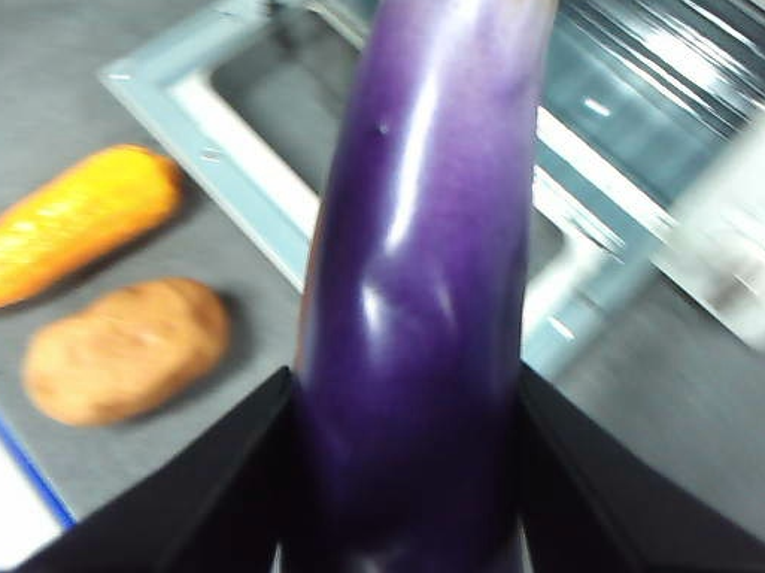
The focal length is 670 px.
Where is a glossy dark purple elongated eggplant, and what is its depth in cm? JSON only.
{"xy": [424, 257], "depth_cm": 8.8}
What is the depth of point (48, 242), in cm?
35.0
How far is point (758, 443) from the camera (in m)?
0.362
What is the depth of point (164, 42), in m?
0.411
